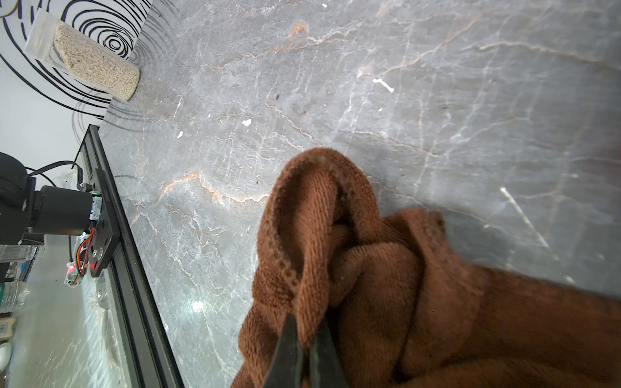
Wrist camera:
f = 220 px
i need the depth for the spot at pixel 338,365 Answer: 0.064 m
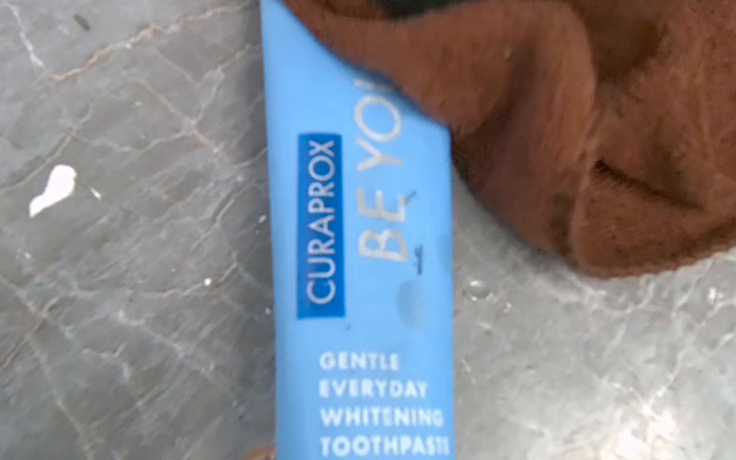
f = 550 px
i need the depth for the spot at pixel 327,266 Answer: 0.090 m
